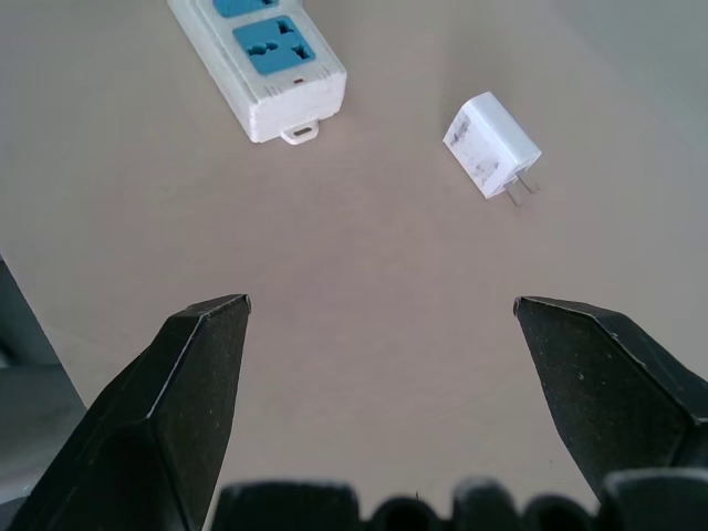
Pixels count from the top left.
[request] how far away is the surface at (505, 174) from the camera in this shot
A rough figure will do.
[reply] 0.25 metres.
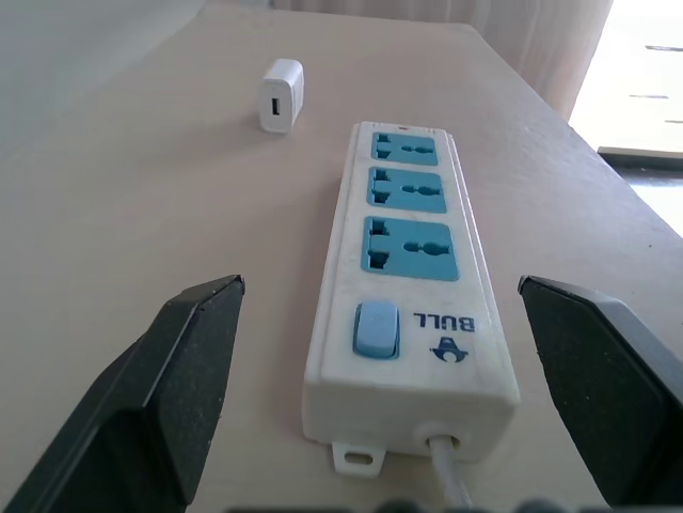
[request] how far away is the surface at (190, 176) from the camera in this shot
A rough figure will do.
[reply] 0.24 metres.
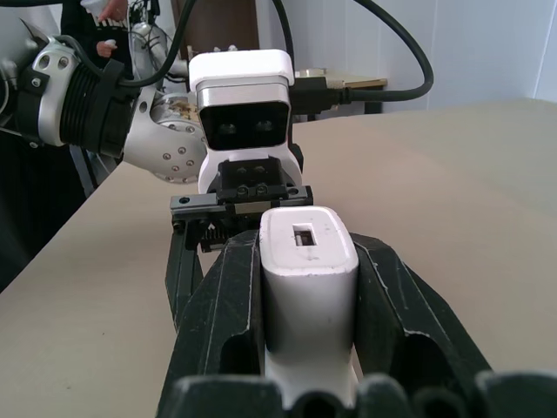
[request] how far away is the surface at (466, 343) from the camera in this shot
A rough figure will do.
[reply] 0.06 metres.
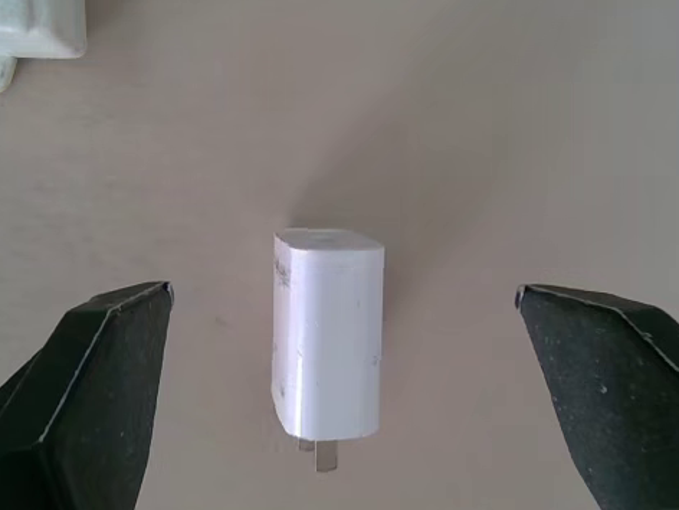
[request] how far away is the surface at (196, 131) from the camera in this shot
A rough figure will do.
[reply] 0.16 metres.
